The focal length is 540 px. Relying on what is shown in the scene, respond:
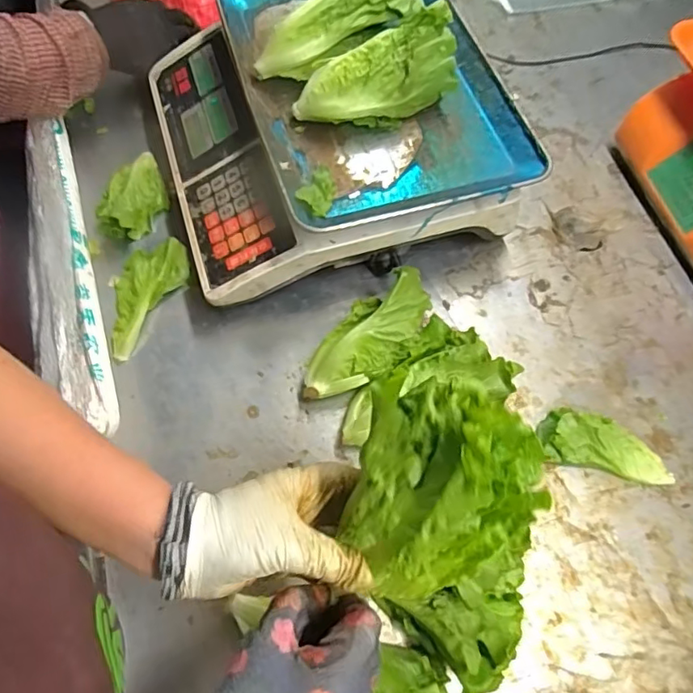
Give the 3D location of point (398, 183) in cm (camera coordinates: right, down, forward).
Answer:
(4.5, -14.5, 47.8)

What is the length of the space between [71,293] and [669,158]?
0.607m

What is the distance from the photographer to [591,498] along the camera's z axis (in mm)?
491

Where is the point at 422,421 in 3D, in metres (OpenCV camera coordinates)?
(0.040, 0.040, 0.299)

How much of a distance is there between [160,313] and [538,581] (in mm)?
408

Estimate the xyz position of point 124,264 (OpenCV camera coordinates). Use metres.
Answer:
(-0.225, -0.083, 0.527)

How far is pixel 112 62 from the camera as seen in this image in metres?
0.563

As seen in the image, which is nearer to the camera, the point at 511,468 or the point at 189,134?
the point at 511,468

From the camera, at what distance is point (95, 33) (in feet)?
1.680

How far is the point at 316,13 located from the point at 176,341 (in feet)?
1.080

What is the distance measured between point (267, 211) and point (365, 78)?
14.3 centimetres

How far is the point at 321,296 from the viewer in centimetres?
54.0

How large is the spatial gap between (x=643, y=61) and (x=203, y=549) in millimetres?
784

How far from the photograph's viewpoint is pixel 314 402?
497 millimetres

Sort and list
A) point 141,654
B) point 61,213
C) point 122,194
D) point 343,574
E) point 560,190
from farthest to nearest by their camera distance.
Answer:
point 560,190 > point 122,194 > point 61,213 > point 141,654 > point 343,574

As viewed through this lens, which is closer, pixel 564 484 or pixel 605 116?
pixel 564 484

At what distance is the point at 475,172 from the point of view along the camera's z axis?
492mm

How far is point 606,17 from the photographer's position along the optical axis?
0.732 m

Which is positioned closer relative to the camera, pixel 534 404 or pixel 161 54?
pixel 534 404

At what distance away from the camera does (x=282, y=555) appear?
1.012 ft

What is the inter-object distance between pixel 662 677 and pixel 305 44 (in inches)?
23.53

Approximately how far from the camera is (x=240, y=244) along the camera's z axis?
19.36 inches

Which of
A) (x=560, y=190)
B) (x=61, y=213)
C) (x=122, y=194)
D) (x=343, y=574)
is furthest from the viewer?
(x=560, y=190)
